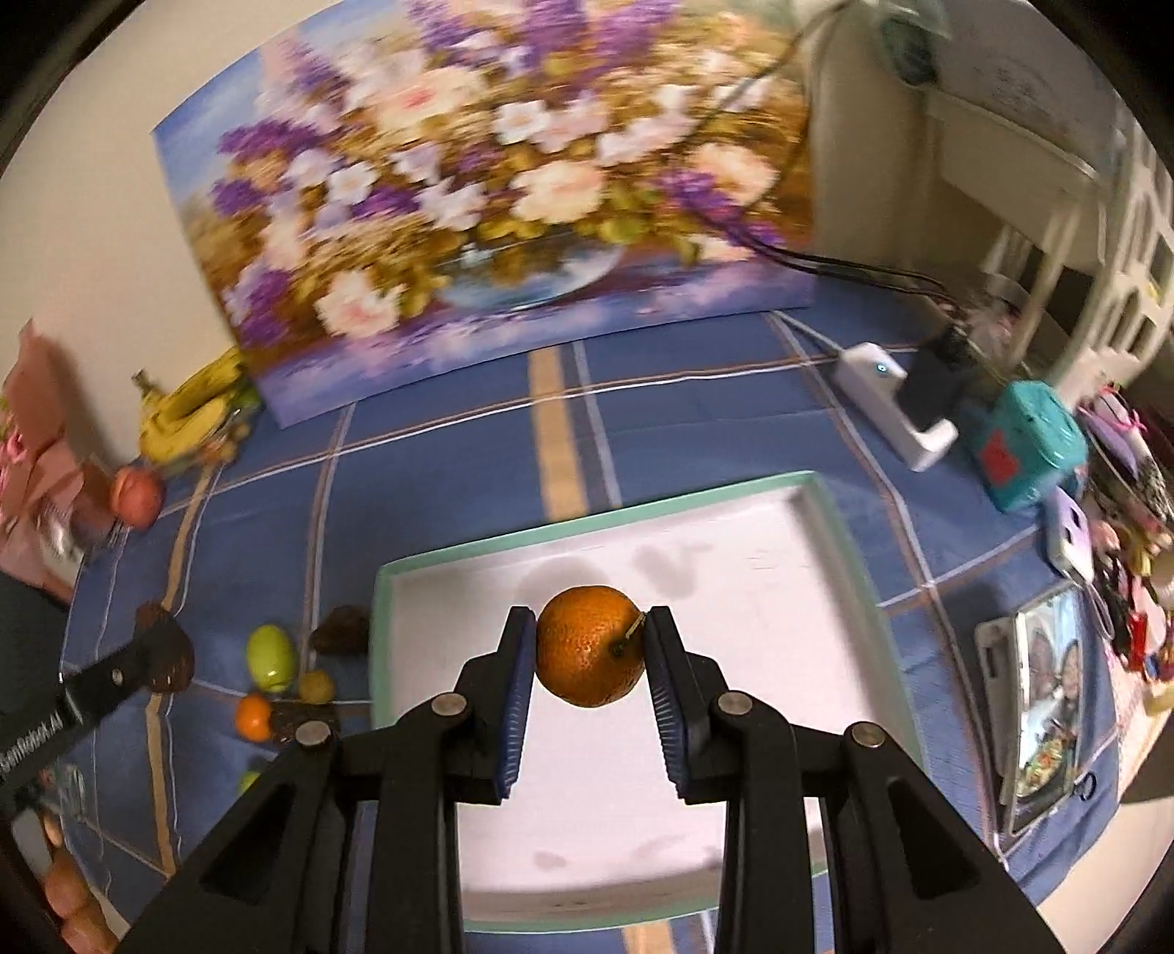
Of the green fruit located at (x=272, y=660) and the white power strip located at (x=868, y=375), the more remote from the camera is the white power strip.
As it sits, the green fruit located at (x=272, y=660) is 0.028 m tall.
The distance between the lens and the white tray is 0.259 m.
